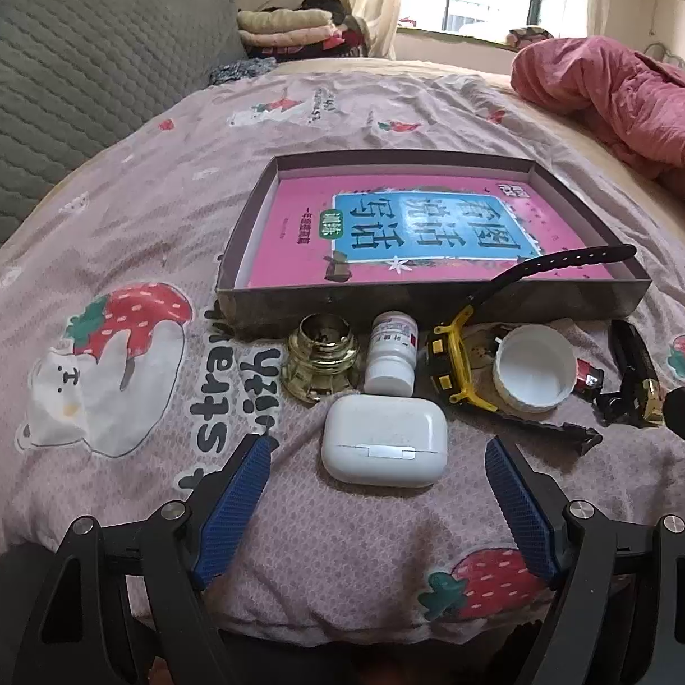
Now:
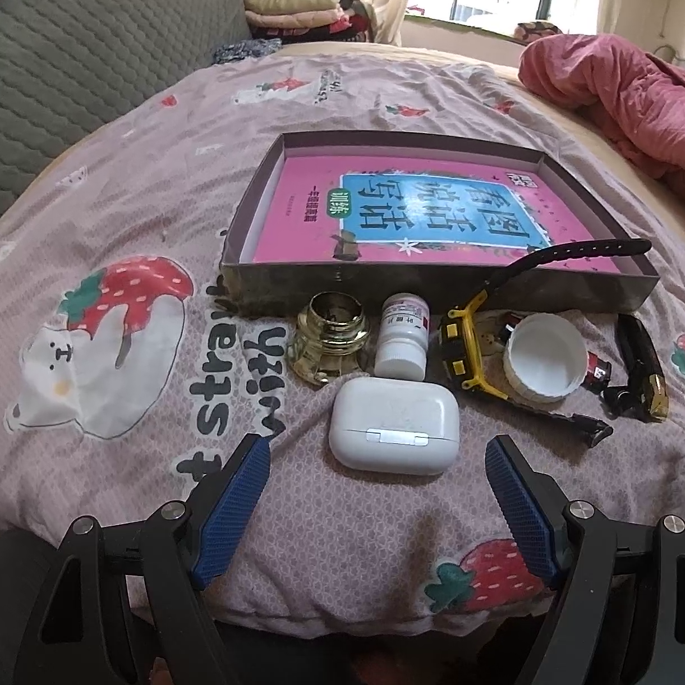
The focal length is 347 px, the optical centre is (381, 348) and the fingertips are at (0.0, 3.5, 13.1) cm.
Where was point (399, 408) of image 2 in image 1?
[387, 423]
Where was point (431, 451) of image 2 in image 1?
[419, 464]
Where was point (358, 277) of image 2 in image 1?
[349, 297]
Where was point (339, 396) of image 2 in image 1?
[331, 413]
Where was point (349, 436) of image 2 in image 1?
[340, 451]
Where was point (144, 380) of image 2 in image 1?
[147, 401]
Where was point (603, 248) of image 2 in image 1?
[588, 256]
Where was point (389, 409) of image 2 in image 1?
[378, 425]
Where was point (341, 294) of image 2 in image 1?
[330, 315]
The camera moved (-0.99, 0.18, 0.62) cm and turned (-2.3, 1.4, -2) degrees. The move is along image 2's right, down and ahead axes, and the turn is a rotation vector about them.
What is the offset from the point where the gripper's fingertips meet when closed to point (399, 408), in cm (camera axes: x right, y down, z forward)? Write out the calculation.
Same point in image 1: (387, 423)
Lens distortion: small
Corrected for the turn = (387, 423) rotated by (2.3, -1.4, 2) degrees = (376, 409)
Disparity in x = 376 − 399 = -23 px
Pixels from centre = 376 − 381 = -5 px
Depth = (focal length × move right − pixels from centre × move ahead) / disparity = (347 × (-0.99) − (-5) × 0.62) / (-23) = (-343.53 − (-3.1)) / (-23) = -340.43 / (-23) = 14.8 cm
Right of the camera = (x − centre x) × depth / focal length = (399 − 381) × 14.8 / 347 = 0.8 cm
Down from the camera = (y − centre y) × depth / focal length = (408 − 348) × 14.8 / 347 = 2.6 cm
From the fingertips = (right, down, depth) − fingertips = (0.8, 2.6, 14.8) − (0.0, 3.5, 13.1) = (0.8, -0.9, 1.7) cm
Between the fingers? no
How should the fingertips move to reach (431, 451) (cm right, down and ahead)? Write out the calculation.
Same point in image 1: (419, 464)
Lens distortion: small
Corrected for the turn = (419, 464) rotated by (2.3, -1.4, 2) degrees = (406, 450)
Disparity in x = 406 − 431 = -25 px
Pixels from centre = 406 − 381 = 25 px
Depth = (focal length × move right − pixels from centre × move ahead) / disparity = (347 × (-0.99) − 25 × 0.62) / (-25) = (-343.53 − 15.5) / (-25) = -359.03 / (-25) = 14.4 cm
Right of the camera ≈ 2.2 cm
Down from the camera ≈ 4.5 cm
From the fingertips = (right, down, depth) − fingertips = (2.2, 4.5, 14.4) − (0.0, 3.5, 13.1) = (2.2, 1.0, 1.3) cm
Between the fingers? maybe
